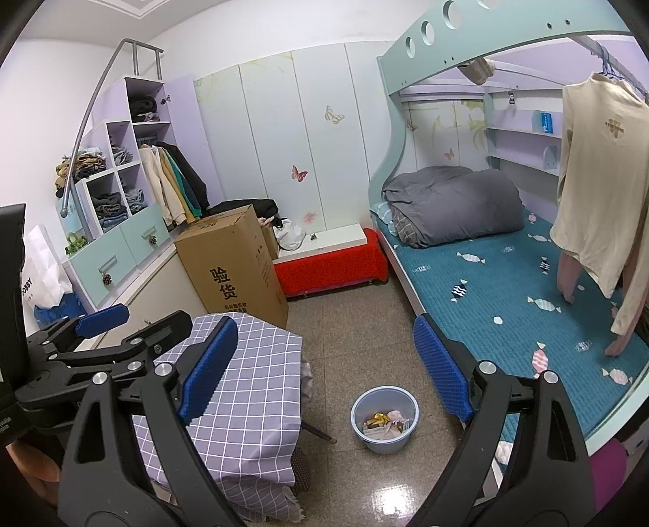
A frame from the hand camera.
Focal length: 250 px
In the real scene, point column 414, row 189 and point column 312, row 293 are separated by 1091 mm, point to point.
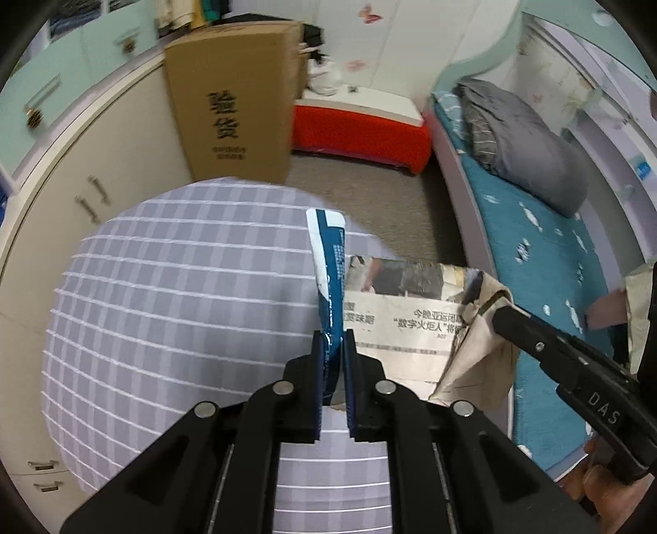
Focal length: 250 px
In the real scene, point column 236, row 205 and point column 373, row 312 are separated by 250 mm, point to point.
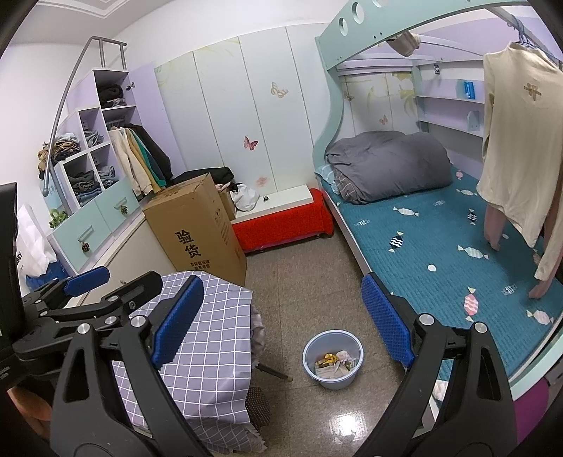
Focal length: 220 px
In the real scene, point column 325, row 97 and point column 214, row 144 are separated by 1026 mm, point to point.
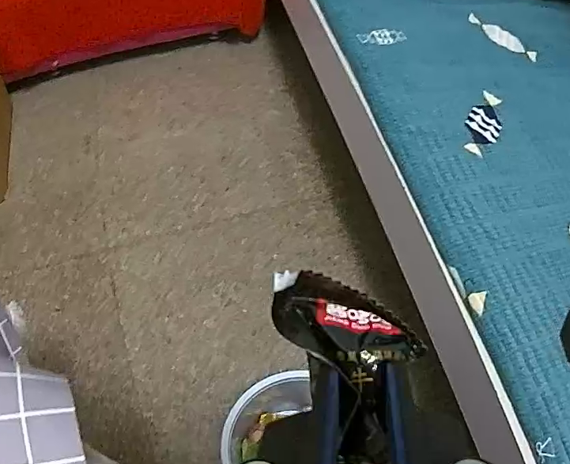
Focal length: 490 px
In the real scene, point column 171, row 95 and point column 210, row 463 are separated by 948 mm, point to point.
